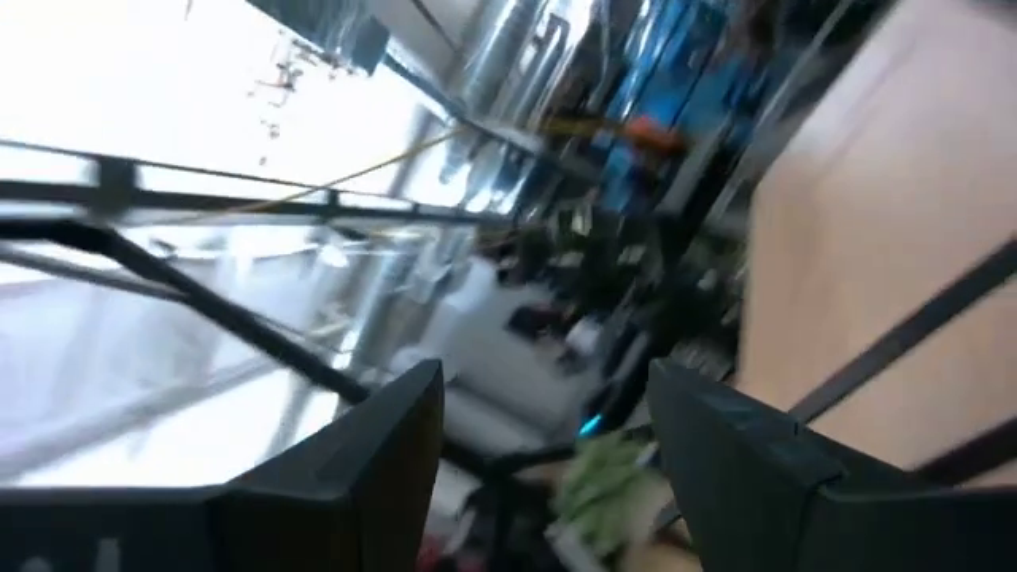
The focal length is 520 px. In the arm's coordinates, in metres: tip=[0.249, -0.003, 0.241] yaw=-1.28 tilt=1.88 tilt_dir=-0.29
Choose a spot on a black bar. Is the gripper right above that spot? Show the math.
Black bar: pixel (987, 277)
Going straight down, the gripper lands: below the image
Offset right in the image: about 0.108 m
Offset up in the image: about 0.047 m
Image right, in the arm's axes = (cos(yaw), sin(yaw)) = (cos(-1.28), sin(-1.28)) = (0.287, -0.958)
Image up, in the arm's axes = (-sin(yaw), cos(yaw)) = (0.958, 0.287)
Move = offset right * image right + offset up * image up = 0.108 * (0.287, -0.958) + 0.047 * (0.958, 0.287) = (0.076, -0.090) m
Target = tip + move = (0.249, -0.003) + (0.076, -0.090) = (0.325, -0.093) m
Length of the move = sqrt(0.076^2 + (-0.090)^2) = 0.118 m
Lined up (within 0.02 m)? 0.118 >= 0.02, so no
